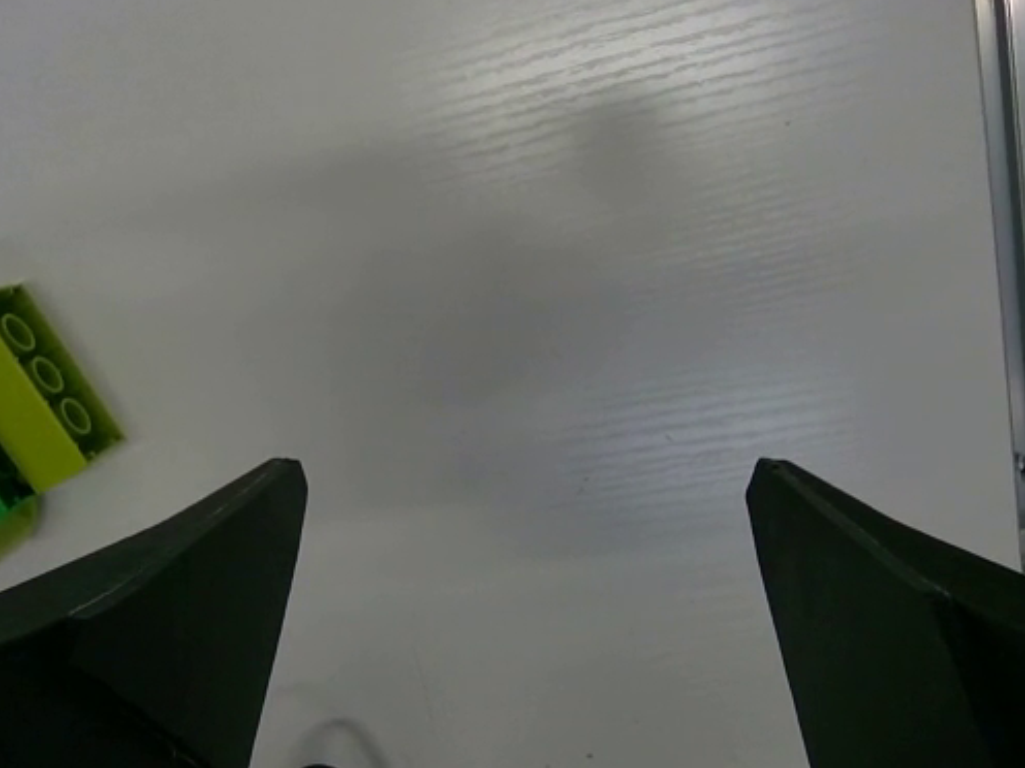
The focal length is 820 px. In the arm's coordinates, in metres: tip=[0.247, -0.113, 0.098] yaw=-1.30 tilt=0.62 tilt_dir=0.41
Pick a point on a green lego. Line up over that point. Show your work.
Green lego: at (25, 387)
Spot straight below the gripper: (564, 337)
Error right in the image ≈ -0.168 m
Error up in the image ≈ -0.011 m
Image right, in the arm's axes = (cos(yaw), sin(yaw)) = (cos(-1.30), sin(-1.30)) = (0.267, -0.964)
Image up, in the arm's axes = (-sin(yaw), cos(yaw)) = (0.964, 0.267)
Move = error right × image right + error up × image up = -0.168 × (0.267, -0.964) + (-0.011) × (0.964, 0.267) = (-0.055, 0.159) m
Target = tip + move = (0.247, -0.113) + (-0.055, 0.159) = (0.192, 0.046) m
Distance to move = √((-0.055)² + 0.159²) = 0.168 m
Lined up already (within 0.02 m)? 0.168 ≥ 0.02, so no
